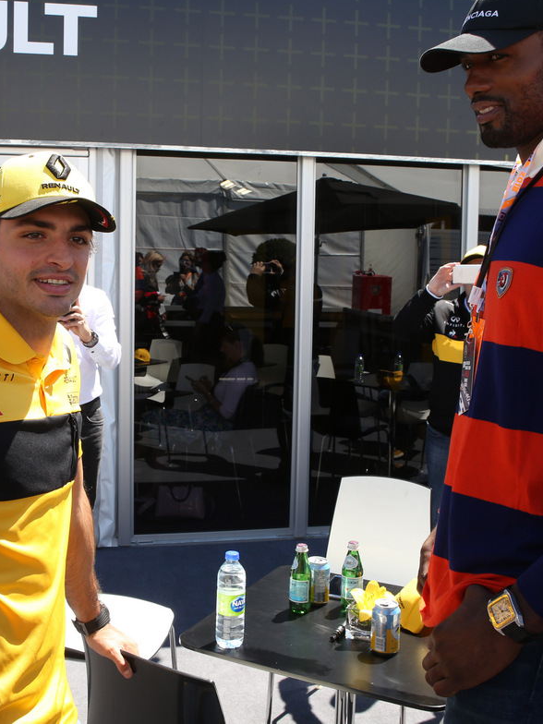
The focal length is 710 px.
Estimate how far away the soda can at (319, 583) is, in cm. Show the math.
Edge pixels: (319, 555), (321, 604)
Physical size ≈ 17.4 cm
Apparent size = √((321 − 319)² + (604 − 555)²) = 49 px
Distance = focal length × physical size / apparent size = 710 × 17.4 / 49 = 252.1 cm
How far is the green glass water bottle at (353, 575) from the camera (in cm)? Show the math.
Edge pixels: (347, 544), (347, 604)
Physical size ≈ 20.7 cm
Apparent size = 604 − 544 = 60 px
Distance = focal length × physical size / apparent size = 710 × 20.7 / 60 = 244.9 cm
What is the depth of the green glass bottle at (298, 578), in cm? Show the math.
Edge pixels: (301, 542), (299, 614)
Physical size ≈ 24.8 cm
Apparent size = √((301 − 299)² + (614 − 542)²) = 72 px
Distance = focal length × physical size / apparent size = 710 × 24.8 / 72 = 244.6 cm
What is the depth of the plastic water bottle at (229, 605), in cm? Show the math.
Edge pixels: (232, 550), (229, 649)
Physical size ≈ 31.6 cm
Apparent size = √((232 − 229)² + (649 − 550)²) = 99 px
Distance = focal length × physical size / apparent size = 710 × 31.6 / 99 = 226.6 cm
